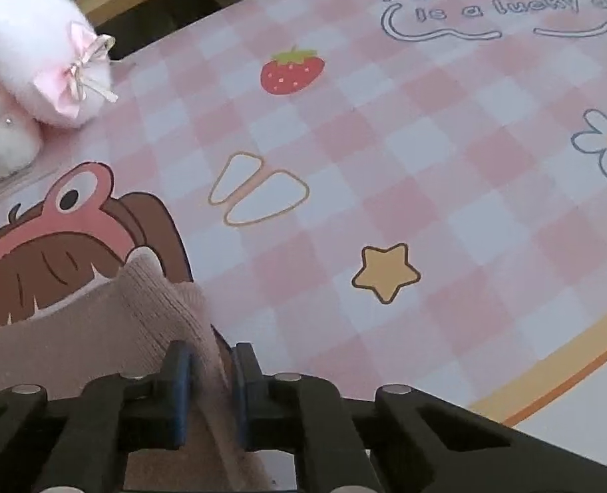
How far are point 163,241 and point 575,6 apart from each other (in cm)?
28.0

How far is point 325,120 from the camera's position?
24.3cm

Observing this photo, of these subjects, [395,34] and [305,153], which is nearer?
[305,153]

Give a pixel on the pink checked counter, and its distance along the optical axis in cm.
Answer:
(456, 166), 21.0 cm

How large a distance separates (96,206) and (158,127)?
0.06 metres

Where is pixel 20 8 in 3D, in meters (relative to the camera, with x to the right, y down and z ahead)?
(-0.163, -0.145, 0.237)

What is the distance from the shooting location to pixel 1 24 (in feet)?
0.75

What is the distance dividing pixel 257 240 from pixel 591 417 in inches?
6.00

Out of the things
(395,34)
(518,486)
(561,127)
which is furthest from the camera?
(395,34)

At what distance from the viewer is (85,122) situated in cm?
29.0

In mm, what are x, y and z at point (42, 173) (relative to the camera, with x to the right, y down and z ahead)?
(-164, -47, 283)

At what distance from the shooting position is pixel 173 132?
0.884 feet

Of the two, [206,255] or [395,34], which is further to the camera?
[395,34]

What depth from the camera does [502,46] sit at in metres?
0.24

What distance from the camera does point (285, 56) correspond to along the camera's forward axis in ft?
0.93

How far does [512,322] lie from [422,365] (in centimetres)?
3.7

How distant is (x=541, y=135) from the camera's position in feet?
0.68

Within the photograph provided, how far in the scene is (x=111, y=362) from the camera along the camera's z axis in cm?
15.5
